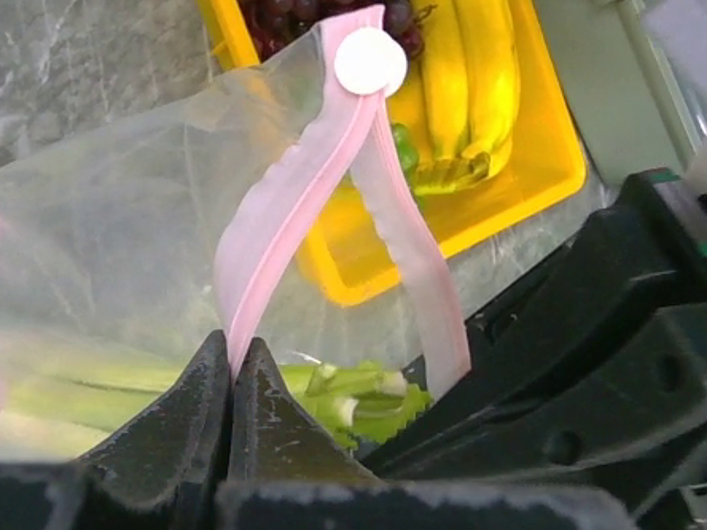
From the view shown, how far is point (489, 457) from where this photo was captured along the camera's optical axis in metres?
0.180

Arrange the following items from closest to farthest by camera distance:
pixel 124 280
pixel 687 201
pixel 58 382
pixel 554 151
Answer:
pixel 687 201
pixel 58 382
pixel 124 280
pixel 554 151

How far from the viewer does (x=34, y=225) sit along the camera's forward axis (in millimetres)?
403

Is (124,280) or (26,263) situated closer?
(26,263)

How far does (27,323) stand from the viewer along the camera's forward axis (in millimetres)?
397

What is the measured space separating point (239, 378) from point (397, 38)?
404 millimetres

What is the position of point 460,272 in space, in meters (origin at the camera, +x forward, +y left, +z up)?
(0.571, -0.085, -0.007)

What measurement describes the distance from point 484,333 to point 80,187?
339 millimetres

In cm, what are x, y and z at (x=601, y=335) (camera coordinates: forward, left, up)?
(16.6, -5.6, -1.6)

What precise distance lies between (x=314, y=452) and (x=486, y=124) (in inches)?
17.72

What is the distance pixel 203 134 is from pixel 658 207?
34.2 centimetres

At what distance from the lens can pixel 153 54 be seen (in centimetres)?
44.5

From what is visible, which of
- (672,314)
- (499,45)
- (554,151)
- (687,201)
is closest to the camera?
(672,314)

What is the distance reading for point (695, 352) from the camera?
14.3cm

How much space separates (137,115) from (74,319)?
13.9cm

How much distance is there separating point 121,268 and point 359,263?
6.55 inches

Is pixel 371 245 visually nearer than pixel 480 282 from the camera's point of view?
Yes

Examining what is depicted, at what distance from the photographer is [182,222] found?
1.469ft

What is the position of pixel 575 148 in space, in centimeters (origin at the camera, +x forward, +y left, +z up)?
(55.2, -16.8, 8.9)

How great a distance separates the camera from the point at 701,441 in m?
0.157

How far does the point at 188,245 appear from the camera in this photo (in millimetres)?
450

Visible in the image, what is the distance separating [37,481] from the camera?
3.2 centimetres
